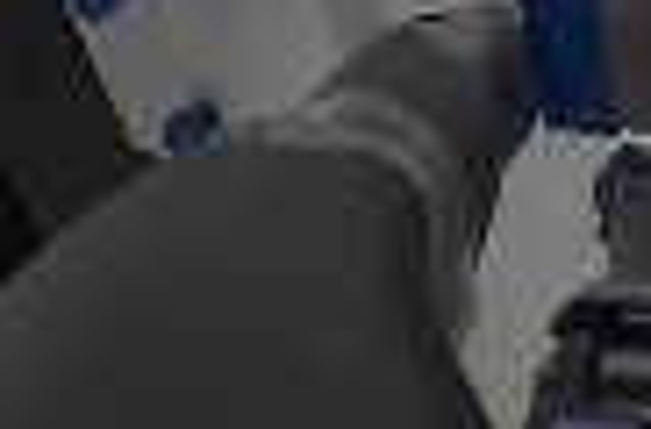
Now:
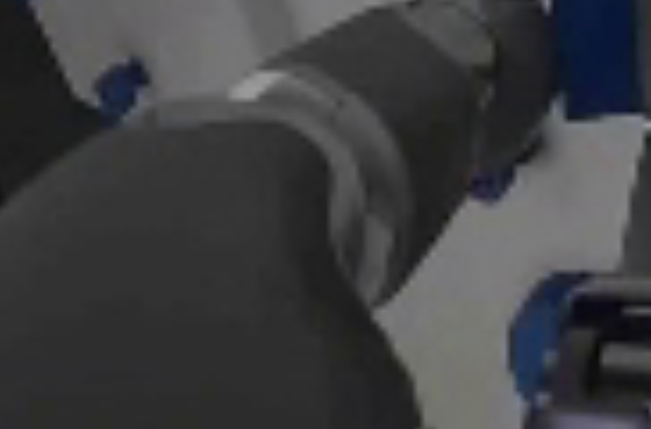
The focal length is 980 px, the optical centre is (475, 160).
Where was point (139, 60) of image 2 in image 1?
[209, 100]
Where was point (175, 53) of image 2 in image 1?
[252, 87]
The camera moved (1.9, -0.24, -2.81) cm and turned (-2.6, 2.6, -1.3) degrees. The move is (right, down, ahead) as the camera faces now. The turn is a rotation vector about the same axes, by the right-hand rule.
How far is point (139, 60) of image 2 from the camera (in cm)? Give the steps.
Match in image 1: (209, 100)
Lens distortion: too large to triangulate
Estimated depth ~ 30.5 cm
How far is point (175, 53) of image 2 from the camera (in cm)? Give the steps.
Match in image 1: (252, 87)
Lens distortion: too large to triangulate
Estimated depth ~ 28.3 cm
